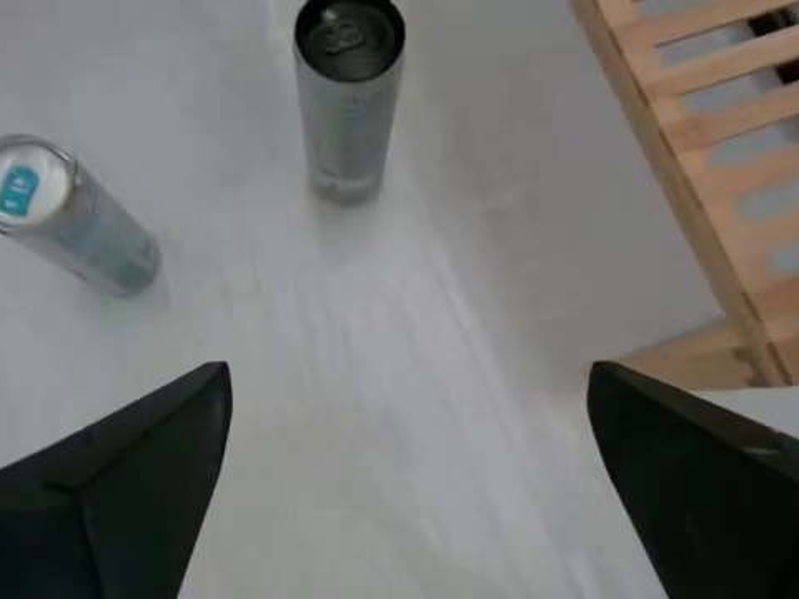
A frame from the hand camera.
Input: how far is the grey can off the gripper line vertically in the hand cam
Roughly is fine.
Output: up: 5 centimeters
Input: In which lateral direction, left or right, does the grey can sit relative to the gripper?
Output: left
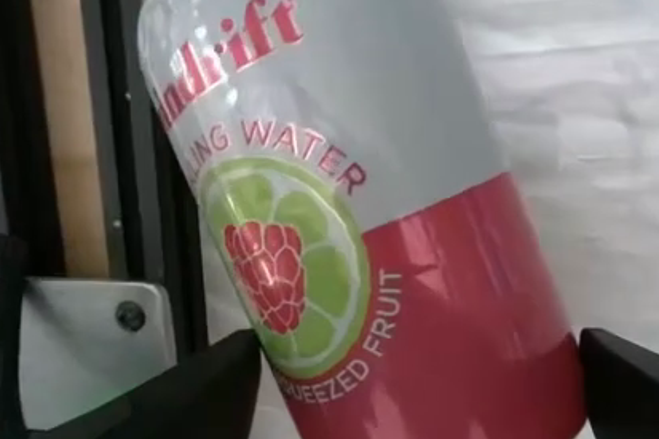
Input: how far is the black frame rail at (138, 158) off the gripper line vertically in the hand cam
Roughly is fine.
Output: up: 3 centimeters
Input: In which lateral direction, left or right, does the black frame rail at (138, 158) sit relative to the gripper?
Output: left
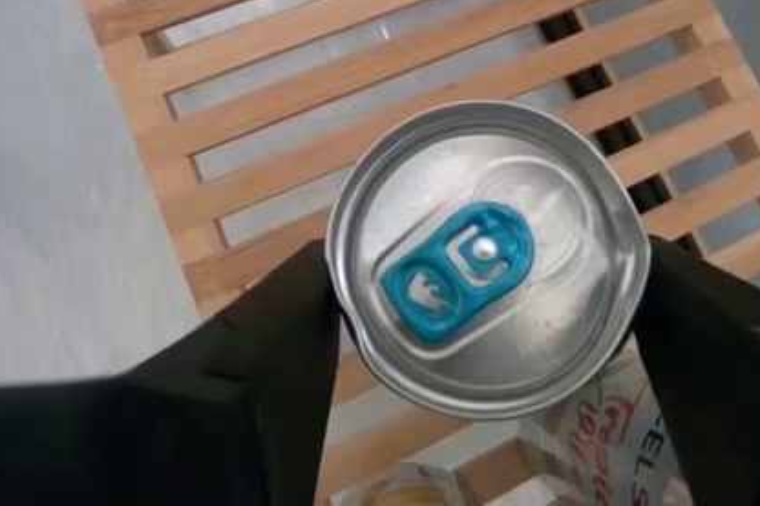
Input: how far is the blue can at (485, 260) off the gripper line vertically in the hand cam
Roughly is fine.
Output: up: 1 centimeter
